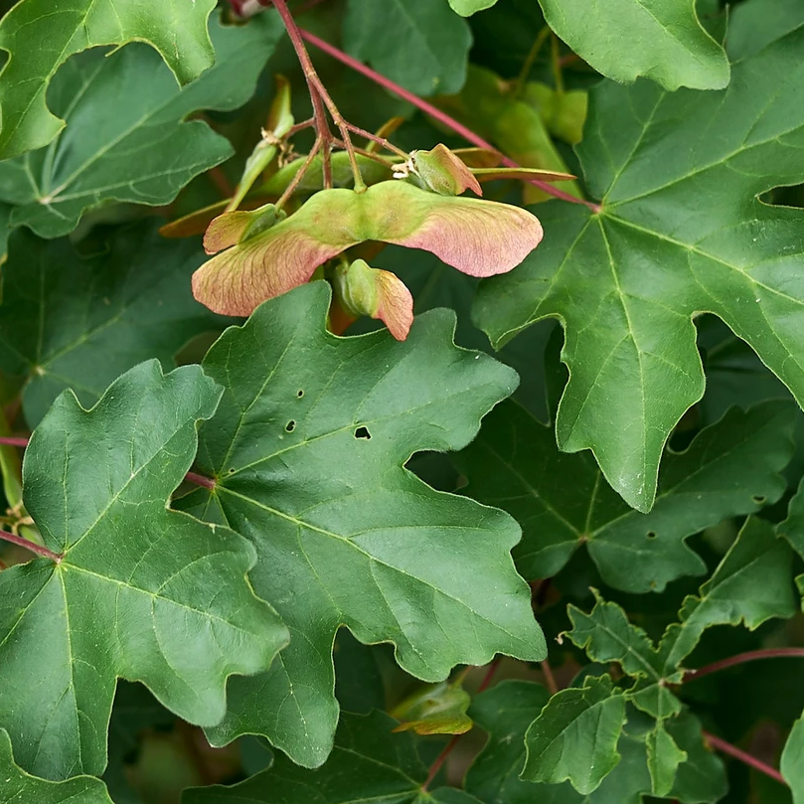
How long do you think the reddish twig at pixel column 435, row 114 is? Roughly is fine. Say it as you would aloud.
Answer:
forty-seven millimetres
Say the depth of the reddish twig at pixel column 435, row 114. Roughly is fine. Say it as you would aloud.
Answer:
two hundred ninety-three millimetres
